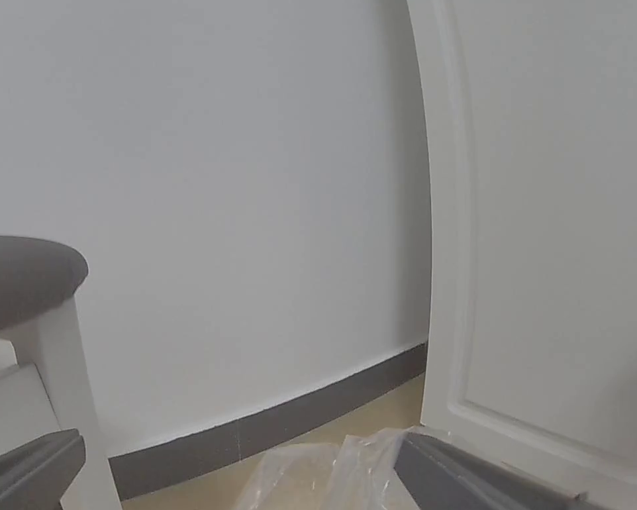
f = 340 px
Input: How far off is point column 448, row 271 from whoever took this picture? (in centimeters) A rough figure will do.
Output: 50
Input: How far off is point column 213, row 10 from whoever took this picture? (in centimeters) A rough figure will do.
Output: 48
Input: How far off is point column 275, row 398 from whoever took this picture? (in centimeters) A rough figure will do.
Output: 61
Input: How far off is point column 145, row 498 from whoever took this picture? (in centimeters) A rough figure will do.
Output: 43
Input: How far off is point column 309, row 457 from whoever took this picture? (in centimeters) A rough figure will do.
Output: 58
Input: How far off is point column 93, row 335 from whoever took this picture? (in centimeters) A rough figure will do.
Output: 40
